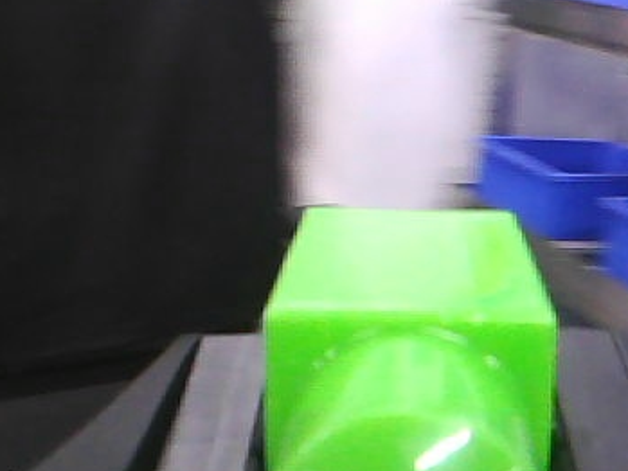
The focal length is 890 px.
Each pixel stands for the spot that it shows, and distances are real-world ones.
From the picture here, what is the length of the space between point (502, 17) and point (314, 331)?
2147 millimetres

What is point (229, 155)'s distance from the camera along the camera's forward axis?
55.81 inches

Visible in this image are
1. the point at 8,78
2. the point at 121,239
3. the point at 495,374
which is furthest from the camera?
the point at 121,239

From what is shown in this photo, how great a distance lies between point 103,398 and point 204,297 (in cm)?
25.6

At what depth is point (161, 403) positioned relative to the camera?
0.323 feet

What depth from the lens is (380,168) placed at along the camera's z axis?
2.470m

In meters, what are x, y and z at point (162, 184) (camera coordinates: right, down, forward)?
(-0.225, -0.078, 1.353)

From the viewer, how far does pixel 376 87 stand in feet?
7.833

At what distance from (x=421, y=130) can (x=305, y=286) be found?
2408 mm

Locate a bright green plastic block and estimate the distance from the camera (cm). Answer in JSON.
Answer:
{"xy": [411, 306], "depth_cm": 9.1}

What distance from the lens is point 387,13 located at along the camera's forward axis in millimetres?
2337

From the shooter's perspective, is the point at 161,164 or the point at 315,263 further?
the point at 161,164

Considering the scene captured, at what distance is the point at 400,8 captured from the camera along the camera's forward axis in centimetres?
234.4

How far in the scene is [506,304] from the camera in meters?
0.092

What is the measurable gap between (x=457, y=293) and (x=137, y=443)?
3.5 cm

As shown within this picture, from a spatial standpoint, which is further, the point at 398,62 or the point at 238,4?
the point at 398,62

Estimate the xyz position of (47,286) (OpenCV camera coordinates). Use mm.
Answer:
(-359, 67, 1264)

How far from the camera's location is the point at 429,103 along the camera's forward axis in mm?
2445
